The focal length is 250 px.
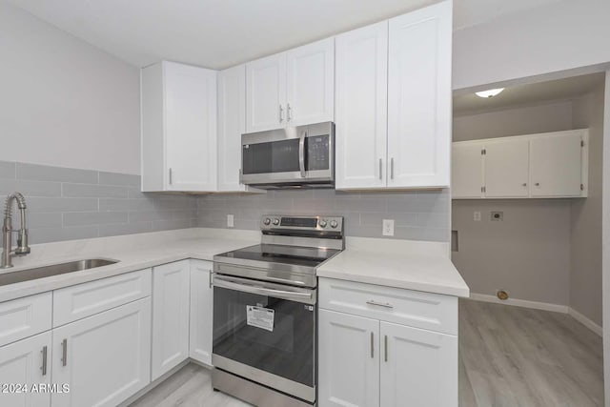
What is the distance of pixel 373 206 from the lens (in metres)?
1.91

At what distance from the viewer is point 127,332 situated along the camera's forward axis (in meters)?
1.46

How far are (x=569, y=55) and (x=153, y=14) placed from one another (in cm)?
252

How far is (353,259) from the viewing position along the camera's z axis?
5.28ft

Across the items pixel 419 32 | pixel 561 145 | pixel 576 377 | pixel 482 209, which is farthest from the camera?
pixel 482 209

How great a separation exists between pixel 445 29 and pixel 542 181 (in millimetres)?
2586

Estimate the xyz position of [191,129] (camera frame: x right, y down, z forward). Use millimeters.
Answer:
(-946, -617, 2094)

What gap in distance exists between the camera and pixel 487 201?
134 inches

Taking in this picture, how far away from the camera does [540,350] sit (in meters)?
2.24

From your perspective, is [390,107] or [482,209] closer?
[390,107]

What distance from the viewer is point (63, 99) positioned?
1.67 metres

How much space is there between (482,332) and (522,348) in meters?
0.34

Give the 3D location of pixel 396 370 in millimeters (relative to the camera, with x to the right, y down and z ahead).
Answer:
(450, 815, 1232)

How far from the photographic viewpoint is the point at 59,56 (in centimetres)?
166

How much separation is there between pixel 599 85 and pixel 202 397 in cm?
454

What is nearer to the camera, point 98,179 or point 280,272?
point 280,272

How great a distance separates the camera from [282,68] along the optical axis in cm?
184

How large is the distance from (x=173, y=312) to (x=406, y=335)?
1484mm

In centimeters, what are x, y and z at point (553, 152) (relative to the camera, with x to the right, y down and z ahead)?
(284, -59, 288)

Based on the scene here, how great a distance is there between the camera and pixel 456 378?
112cm

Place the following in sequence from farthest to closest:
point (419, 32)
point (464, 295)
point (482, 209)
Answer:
point (482, 209) > point (419, 32) > point (464, 295)

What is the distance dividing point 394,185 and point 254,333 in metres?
1.24

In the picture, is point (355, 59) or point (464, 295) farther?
point (355, 59)
